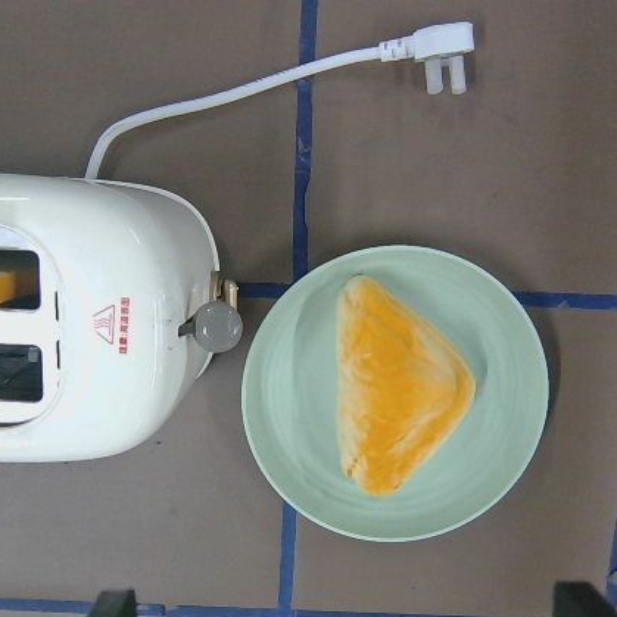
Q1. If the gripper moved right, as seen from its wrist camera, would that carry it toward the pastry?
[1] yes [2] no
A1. 1

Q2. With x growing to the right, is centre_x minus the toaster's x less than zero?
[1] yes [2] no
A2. 2

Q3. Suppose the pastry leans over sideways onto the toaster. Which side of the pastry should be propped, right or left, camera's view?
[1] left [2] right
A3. 1

